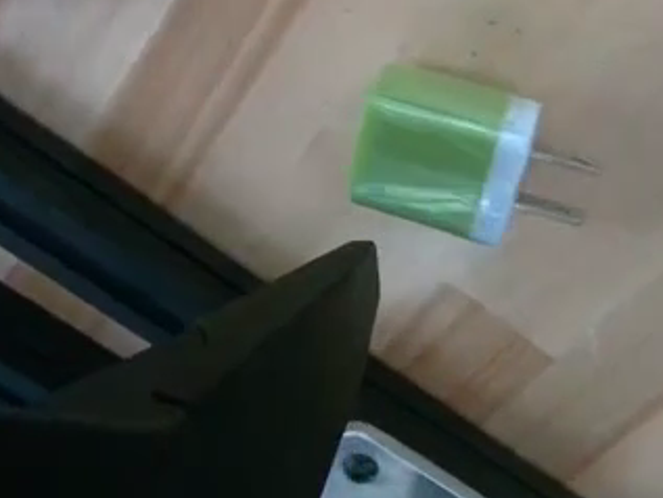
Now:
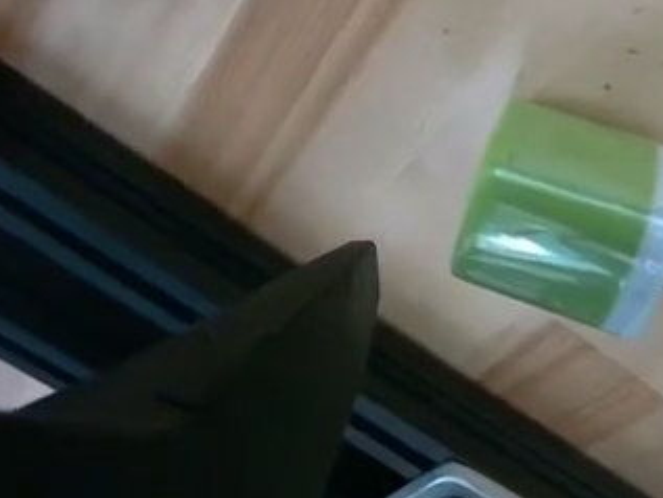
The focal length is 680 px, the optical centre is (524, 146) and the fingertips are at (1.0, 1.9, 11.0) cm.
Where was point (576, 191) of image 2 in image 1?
[443, 113]
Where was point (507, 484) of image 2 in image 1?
[409, 443]
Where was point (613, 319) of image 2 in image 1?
[477, 221]
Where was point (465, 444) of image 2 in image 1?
[370, 407]
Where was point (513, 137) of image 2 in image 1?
[392, 77]
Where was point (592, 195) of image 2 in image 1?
[455, 116]
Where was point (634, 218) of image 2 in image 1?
[489, 134]
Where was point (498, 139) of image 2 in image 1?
[383, 80]
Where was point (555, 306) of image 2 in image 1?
[430, 216]
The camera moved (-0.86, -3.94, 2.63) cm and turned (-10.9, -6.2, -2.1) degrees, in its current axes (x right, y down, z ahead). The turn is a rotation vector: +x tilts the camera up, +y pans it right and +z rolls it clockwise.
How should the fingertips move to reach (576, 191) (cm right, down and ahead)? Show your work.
In image 1: (443, 113)
Lens distortion: small
Without the rotation = (443, 113) rotated by (10.9, 6.2, 2.1) degrees = (520, -21)
Parallax in y = -21 - 191 = -212 px
Pixels from centre = -21 - 146 = -167 px
Depth = (focal length * move down - pixels from centre * move ahead) / parallax = (680 * (-3.94) - (-167) * 2.63) / (-212) = (-2679.2 - (-439.21)) / (-212) = -2239.99 / (-212) = 10.6 cm
Right of the camera = (x - centre x) * depth / focal length = (576 - 524) * 10.6 / 680 = 0.8 cm
Down from the camera = (y - centre y) * depth / focal length = (191 - 146) * 10.6 / 680 = 0.7 cm
From the fingertips = (right, down, depth) - fingertips = (0.8, 0.7, 10.6) - (1.0, 1.9, 11.0) = (-0.2, -1.2, -0.4) cm
If I closed now, would that point be between the fingertips? maybe
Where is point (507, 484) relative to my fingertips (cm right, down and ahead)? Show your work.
In image 1: (409, 443)
Lens distortion: small
Without the rotation = (409, 443) rotated by (10.9, 6.2, 2.1) degrees = (481, 294)
Parallax in y = 294 - 484 = -190 px
Pixels from centre = 294 - 146 = 148 px
Depth = (focal length * move down - pixels from centre * move ahead) / parallax = (680 * (-3.94) - 148 * 2.63) / (-190) = (-2679.2 - 389.24) / (-190) = -3068.44 / (-190) = 16.1 cm
Right of the camera = (x - centre x) * depth / focal length = (507 - 524) * 16.1 / 680 = -0.4 cm
Down from the camera = (y - centre y) * depth / focal length = (484 - 146) * 16.1 / 680 = 8.0 cm
From the fingertips = (right, down, depth) - fingertips = (-0.4, 8.0, 16.1) - (1.0, 1.9, 11.0) = (-1.4, 6.1, 5.1) cm
If I closed now, would that point be between the fingertips? no
